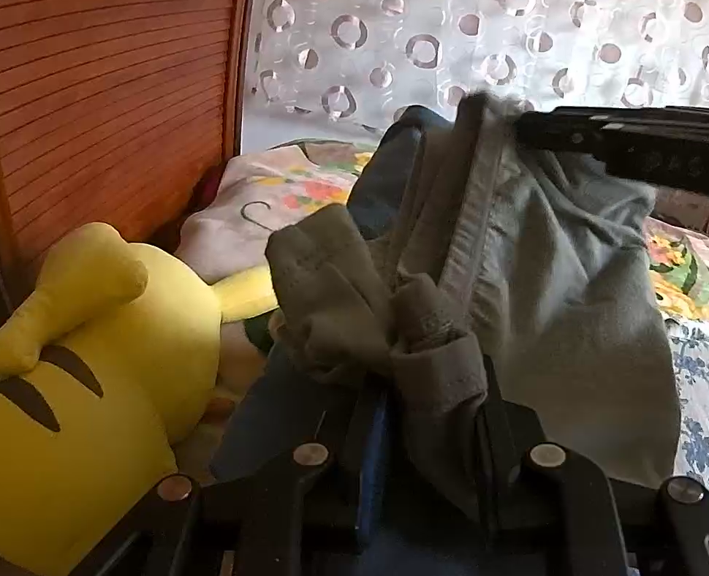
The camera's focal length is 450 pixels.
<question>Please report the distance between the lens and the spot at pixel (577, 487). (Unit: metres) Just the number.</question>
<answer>0.063</answer>
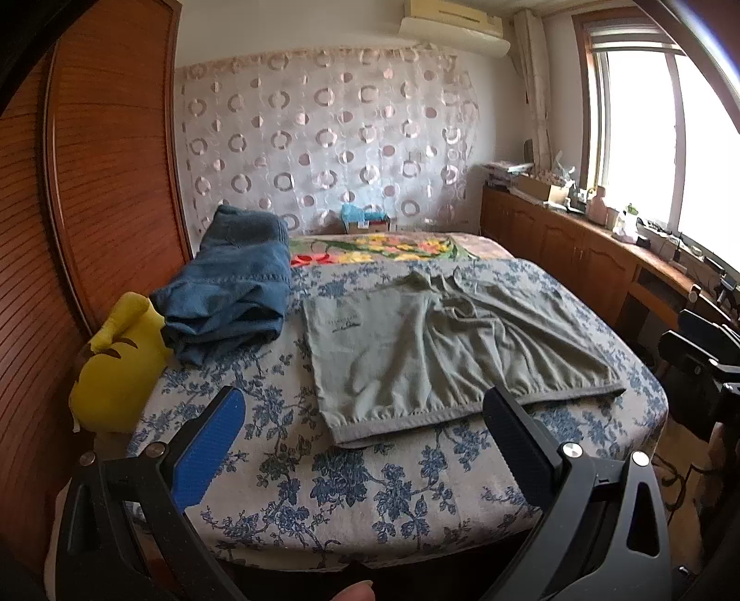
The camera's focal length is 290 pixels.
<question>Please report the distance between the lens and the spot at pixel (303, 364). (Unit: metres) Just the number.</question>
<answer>0.322</answer>
